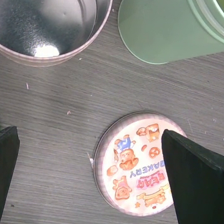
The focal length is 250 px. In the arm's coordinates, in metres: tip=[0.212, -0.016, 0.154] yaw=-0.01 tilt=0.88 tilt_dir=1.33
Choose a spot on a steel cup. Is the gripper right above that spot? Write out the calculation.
Steel cup: pixel (35, 4)
Going straight down, the gripper lands at: (58, 115)
Offset right in the picture ≈ -0.026 m
Offset up in the picture ≈ 0.126 m
Picture right, in the arm's axes = (cos(yaw), sin(yaw)) = (cos(-0.01), sin(-0.01)) = (1.000, -0.010)
Picture up, in the arm's axes = (-sin(yaw), cos(yaw)) = (0.010, 1.000)
Move = offset right * picture right + offset up * picture up = -0.026 * (1.000, -0.010) + 0.126 * (0.010, 1.000) = (-0.025, 0.126) m
Goal = tip + move = (0.212, -0.016) + (-0.025, 0.126) = (0.187, 0.110) m
Distance to move = sqrt((-0.025)^2 + 0.126^2) = 0.128 m
Lined up (within 0.02 m)? 0.128 >= 0.02, so no
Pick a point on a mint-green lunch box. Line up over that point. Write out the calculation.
Mint-green lunch box: pixel (161, 23)
Going straight down, the gripper lands at: (58, 115)
Offset right in the picture ≈ 0.077 m
Offset up in the picture ≈ 0.087 m
Picture right, in the arm's axes = (cos(yaw), sin(yaw)) = (cos(-0.01), sin(-0.01)) = (1.000, -0.010)
Picture up, in the arm's axes = (-sin(yaw), cos(yaw)) = (0.010, 1.000)
Move = offset right * picture right + offset up * picture up = 0.077 * (1.000, -0.010) + 0.087 * (0.010, 1.000) = (0.078, 0.086) m
Goal = tip + move = (0.212, -0.016) + (0.078, 0.086) = (0.290, 0.070) m
Distance to move = sqrt(0.078^2 + 0.086^2) = 0.116 m
Lined up before the move (within 0.02 m)? 0.116 >= 0.02, so no
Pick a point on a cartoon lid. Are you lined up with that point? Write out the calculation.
Cartoon lid: pixel (140, 163)
Going straight down, the gripper lands at: (58, 115)
Offset right in the picture ≈ 0.100 m
Offset up in the picture ≈ -0.061 m
Picture right, in the arm's axes = (cos(yaw), sin(yaw)) = (cos(-0.01), sin(-0.01)) = (1.000, -0.010)
Picture up, in the arm's axes = (-sin(yaw), cos(yaw)) = (0.010, 1.000)
Move = offset right * picture right + offset up * picture up = 0.100 * (1.000, -0.010) + (-0.061) * (0.010, 1.000) = (0.099, -0.062) m
Goal = tip + move = (0.212, -0.016) + (0.099, -0.062) = (0.311, -0.078) m
Distance to move = sqrt(0.099^2 + (-0.062)^2) = 0.117 m
Lined up (within 0.02 m)? 0.117 >= 0.02, so no
